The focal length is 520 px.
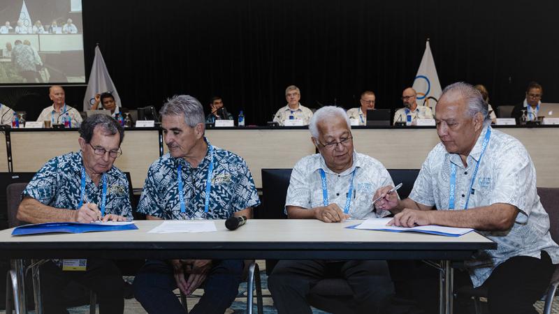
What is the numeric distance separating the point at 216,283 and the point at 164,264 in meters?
0.27

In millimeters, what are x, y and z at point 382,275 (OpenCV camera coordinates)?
(407, 470, 2035)

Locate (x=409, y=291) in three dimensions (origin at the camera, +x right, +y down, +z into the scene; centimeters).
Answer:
(59, 61, 234)

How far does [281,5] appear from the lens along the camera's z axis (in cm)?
945

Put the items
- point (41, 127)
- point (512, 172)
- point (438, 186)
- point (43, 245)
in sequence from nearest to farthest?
1. point (43, 245)
2. point (512, 172)
3. point (438, 186)
4. point (41, 127)

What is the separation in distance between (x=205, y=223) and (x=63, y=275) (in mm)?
749

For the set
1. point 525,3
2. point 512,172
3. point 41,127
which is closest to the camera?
point 512,172

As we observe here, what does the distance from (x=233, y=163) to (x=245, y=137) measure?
10.3 feet

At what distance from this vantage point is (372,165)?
2.51 meters

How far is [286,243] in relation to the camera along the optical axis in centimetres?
161

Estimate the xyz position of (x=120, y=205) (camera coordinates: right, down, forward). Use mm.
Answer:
(-768, 235, 2492)

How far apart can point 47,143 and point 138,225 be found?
13.7 ft

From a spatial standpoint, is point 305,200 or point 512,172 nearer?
point 512,172

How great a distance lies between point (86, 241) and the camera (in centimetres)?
167

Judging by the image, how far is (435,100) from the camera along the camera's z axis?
28.0 feet

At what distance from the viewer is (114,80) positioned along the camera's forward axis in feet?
31.7

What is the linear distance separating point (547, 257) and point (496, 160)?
17.3 inches

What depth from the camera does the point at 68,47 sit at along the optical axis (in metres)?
9.02

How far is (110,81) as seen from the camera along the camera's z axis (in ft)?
30.1

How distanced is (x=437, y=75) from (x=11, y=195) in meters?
8.37

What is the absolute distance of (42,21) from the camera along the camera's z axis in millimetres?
8812

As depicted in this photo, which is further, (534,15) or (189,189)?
(534,15)

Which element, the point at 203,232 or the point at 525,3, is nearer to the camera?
the point at 203,232
